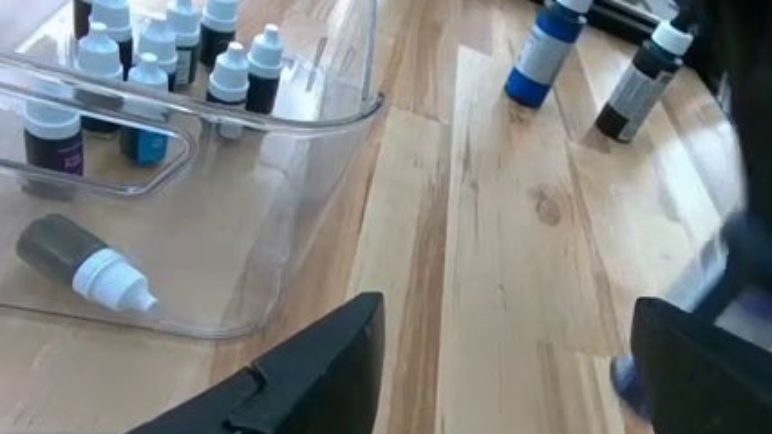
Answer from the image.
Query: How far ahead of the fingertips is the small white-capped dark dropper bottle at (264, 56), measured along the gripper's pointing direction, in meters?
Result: 0.211 meters
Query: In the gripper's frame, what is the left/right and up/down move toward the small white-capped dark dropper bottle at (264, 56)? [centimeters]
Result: left by 11.4 centimeters; up by 3.4 centimeters
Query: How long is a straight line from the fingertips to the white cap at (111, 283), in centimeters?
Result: 15.5 centimeters
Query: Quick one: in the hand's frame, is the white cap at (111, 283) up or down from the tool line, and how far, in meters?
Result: down by 0.030 meters
